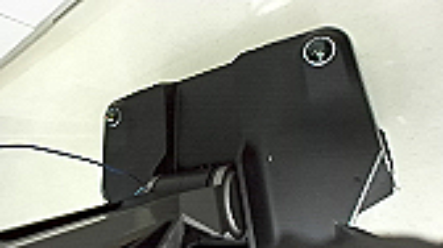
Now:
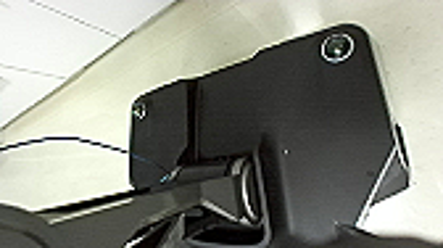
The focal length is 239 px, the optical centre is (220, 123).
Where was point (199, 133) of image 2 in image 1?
[177, 140]
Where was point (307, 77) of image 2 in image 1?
[290, 81]
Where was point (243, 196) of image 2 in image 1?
[226, 208]
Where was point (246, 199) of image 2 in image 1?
[229, 211]
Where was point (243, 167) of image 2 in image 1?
[225, 177]
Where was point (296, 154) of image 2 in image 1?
[281, 161]
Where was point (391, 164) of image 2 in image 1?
[378, 170]
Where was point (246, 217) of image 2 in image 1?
[230, 233]
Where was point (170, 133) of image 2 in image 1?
[146, 141]
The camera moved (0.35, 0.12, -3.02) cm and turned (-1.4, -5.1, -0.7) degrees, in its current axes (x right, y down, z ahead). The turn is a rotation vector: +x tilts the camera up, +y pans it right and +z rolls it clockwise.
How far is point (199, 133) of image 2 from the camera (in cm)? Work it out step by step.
Match in image 1: (177, 140)
Lens distortion: small
Without the rotation = (177, 140) rotated by (1.4, 5.1, 0.7) degrees = (199, 134)
Shift in y = 134 - 133 = 1 px, too small to triangulate
Depth by eye ≈ 62.5 cm
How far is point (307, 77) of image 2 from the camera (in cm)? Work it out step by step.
Match in image 1: (290, 81)
Lens distortion: small
Without the rotation = (290, 81) rotated by (1.4, 5.1, 0.7) degrees = (315, 75)
Shift in x = 315 - 307 = 8 px, too small to triangulate
Depth by eye ≈ 46.2 cm
